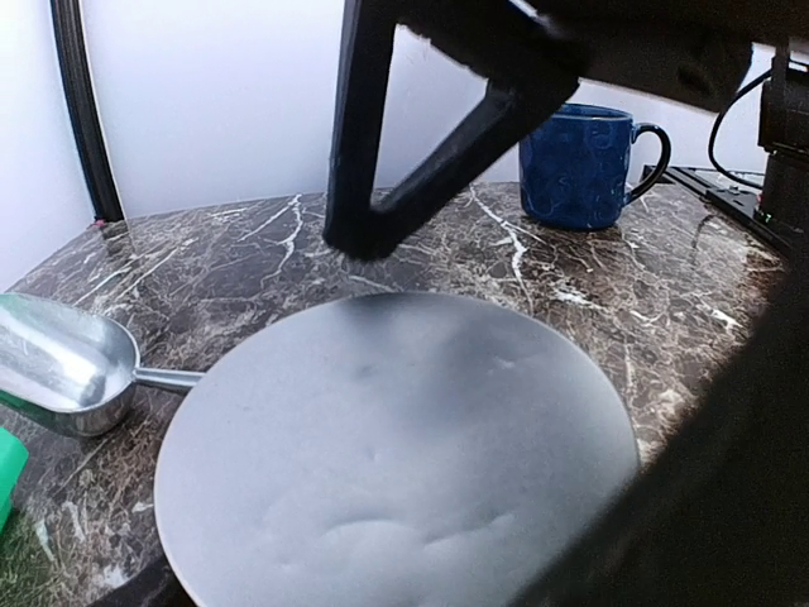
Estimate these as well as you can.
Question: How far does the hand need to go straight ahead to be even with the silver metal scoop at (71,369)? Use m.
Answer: 0.070 meters ahead.

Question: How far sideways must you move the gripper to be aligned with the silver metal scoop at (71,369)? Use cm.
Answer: Something like 15.1 centimeters left.

